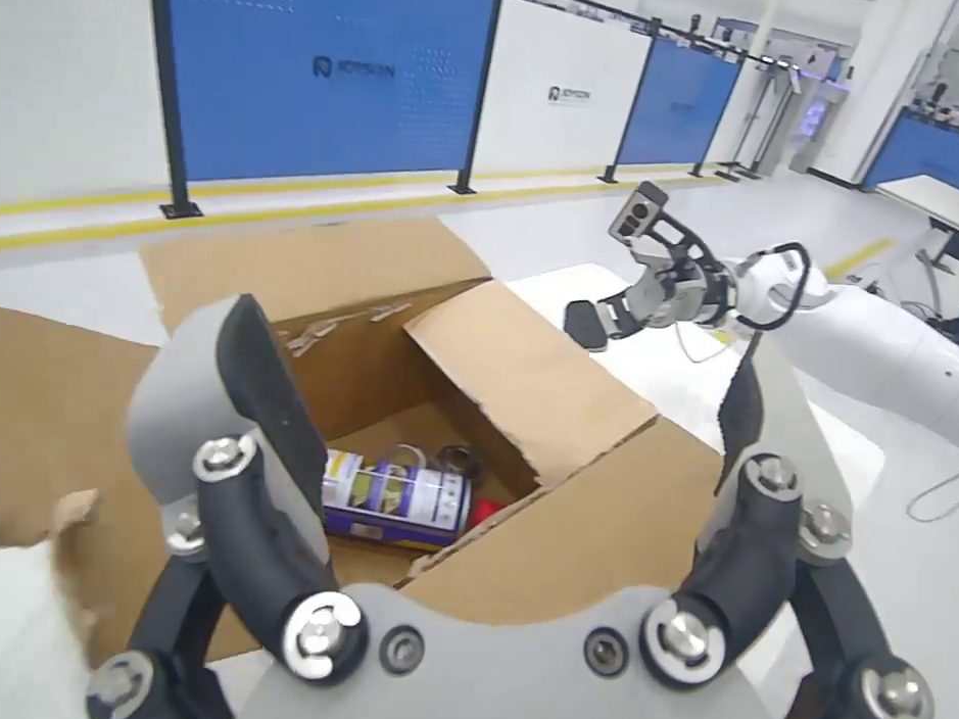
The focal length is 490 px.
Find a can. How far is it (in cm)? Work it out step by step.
Position in the image: (395, 496)
Edges: (389, 543), (401, 466)
Size in pixels = √((401 − 389)² + (543 − 466)²) = 78 px
Actual size ≈ 6.1 cm
Distance from the camera = focal length × actual size / size in pixels = 490 × 6.1 / 78 = 38.3 cm
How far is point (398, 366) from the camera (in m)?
0.517
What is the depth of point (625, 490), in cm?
31.8
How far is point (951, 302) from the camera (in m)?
2.795
